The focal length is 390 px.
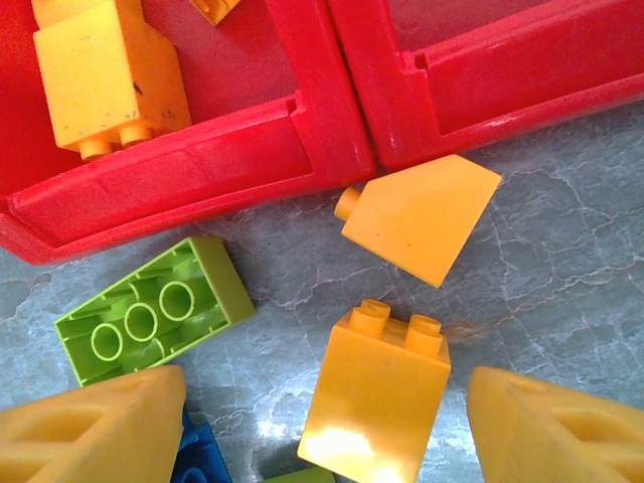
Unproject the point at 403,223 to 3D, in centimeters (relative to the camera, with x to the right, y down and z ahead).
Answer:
(1.9, -0.4, 10.0)

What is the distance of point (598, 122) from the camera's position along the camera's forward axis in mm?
116

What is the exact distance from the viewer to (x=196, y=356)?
0.149 m

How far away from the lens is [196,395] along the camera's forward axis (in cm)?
15.0

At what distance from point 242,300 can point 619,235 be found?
11.9 cm

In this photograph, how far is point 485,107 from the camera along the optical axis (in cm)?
8.8

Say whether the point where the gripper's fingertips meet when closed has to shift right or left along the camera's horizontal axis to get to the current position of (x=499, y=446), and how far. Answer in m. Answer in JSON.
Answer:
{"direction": "right", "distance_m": 0.034}

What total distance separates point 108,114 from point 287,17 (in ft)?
0.244

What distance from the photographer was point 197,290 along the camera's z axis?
0.418 feet

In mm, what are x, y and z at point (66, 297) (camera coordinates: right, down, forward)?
(-110, 25, 165)

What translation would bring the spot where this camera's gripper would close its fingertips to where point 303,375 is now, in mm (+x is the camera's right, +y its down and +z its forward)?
(-8, 14, 46)

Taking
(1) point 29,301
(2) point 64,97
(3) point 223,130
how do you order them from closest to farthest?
(3) point 223,130 < (2) point 64,97 < (1) point 29,301

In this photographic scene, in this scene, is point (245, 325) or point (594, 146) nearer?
point (594, 146)

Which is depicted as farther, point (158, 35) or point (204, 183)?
point (158, 35)

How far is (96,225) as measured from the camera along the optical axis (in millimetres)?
120

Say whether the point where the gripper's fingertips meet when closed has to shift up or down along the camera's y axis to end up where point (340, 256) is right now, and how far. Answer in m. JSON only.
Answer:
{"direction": "up", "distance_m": 0.029}

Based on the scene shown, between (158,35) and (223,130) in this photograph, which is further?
(158,35)

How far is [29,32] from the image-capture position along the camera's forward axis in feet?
0.440

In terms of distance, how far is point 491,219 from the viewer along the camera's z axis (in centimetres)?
12.4

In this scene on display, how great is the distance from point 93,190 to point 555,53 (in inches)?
4.76

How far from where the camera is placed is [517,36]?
3.15 inches

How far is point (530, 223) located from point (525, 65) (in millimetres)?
54

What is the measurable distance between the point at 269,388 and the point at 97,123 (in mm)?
105

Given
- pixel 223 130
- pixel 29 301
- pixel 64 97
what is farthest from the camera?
pixel 29 301

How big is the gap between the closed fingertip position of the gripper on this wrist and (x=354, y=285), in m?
0.046

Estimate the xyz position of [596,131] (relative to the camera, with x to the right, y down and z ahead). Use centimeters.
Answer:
(8.1, -3.2, 11.6)

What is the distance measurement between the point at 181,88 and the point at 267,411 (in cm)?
12.3
